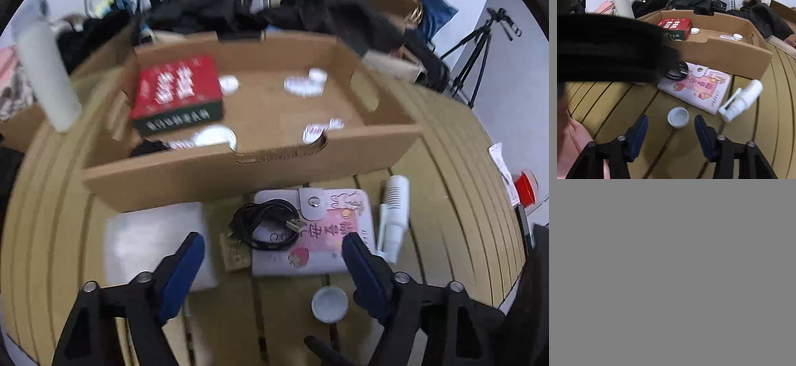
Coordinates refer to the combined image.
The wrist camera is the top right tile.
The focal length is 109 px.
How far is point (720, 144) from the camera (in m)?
0.068
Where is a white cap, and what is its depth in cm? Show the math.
Location: (678, 117)
Endpoints: (670, 125), (686, 109)
Size in pixels = √((686 - 670)² + (125 - 109)²) = 23 px
Physical size ≈ 3.0 cm
Distance from the camera = focal length · physical size / size in pixels = 109 · 3.0 / 23 = 14.2 cm
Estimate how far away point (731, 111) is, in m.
0.127
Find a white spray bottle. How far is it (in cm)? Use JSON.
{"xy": [742, 98], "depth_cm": 13.1}
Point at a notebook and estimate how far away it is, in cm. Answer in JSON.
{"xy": [701, 90], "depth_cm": 15.4}
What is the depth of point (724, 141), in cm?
6.9
